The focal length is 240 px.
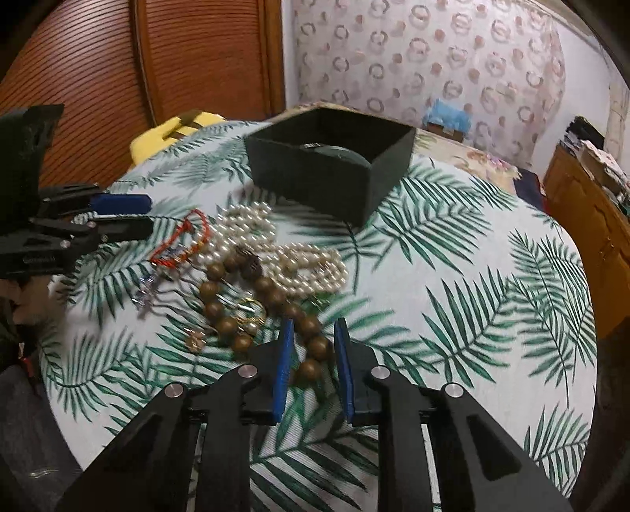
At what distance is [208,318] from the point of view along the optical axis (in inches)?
5.06

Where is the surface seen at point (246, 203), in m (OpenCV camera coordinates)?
(-0.065, -0.059, 0.221)

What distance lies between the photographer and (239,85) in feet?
3.032

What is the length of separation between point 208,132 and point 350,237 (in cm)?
37.8

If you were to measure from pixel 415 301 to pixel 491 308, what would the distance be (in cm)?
6.4

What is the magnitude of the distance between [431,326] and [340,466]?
0.325 ft

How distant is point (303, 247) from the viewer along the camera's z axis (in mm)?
178

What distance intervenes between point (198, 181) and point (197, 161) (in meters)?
0.069

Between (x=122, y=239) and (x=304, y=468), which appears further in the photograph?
(x=122, y=239)

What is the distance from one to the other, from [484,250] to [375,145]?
0.536 feet

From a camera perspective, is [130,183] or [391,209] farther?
[130,183]

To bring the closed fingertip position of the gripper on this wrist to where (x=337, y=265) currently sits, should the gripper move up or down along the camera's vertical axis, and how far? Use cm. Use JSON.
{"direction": "up", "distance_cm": 3.7}

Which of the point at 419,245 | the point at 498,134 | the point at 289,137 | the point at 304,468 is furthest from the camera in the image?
the point at 498,134

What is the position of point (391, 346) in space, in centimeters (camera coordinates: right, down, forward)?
(4.6, 4.7, 13.1)

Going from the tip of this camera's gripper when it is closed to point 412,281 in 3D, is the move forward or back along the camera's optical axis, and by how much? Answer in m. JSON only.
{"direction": "forward", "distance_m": 0.030}

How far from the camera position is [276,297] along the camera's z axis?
14.1cm

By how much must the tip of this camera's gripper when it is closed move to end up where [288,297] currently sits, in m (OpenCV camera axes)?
(-0.017, -0.017, 0.020)

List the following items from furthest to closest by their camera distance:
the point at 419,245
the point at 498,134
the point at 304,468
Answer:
1. the point at 498,134
2. the point at 419,245
3. the point at 304,468

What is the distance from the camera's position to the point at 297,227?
196mm

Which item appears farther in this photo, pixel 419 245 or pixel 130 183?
pixel 130 183

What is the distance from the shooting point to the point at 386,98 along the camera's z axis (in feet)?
5.272

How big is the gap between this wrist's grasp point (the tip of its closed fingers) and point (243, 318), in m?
0.046

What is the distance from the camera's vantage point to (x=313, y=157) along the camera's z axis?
16.8 cm

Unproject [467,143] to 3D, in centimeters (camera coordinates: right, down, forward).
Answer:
(125.8, -99.8, 150.9)

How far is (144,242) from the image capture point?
19.5cm

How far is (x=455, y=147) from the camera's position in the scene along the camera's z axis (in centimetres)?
98.9

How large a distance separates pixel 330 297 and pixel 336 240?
2.10 inches
